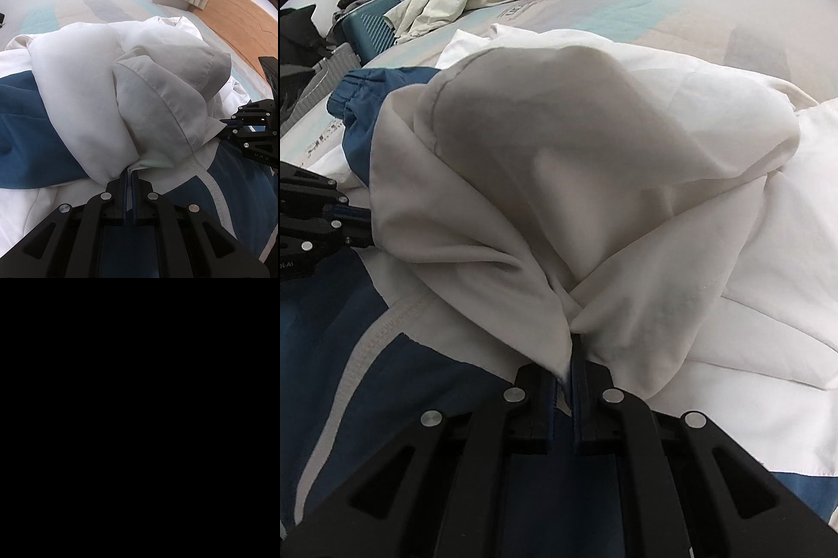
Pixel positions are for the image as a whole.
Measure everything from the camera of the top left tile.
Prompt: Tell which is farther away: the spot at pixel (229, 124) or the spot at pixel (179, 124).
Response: The more distant is the spot at pixel (229, 124).

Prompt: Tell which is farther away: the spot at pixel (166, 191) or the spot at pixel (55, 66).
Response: The more distant is the spot at pixel (166, 191).

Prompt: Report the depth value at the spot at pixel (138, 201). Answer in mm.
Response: Somewhere near 70 mm.

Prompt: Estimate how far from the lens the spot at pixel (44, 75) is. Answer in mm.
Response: Its depth is about 76 mm.

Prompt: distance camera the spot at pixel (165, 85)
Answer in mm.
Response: That's 80 mm.

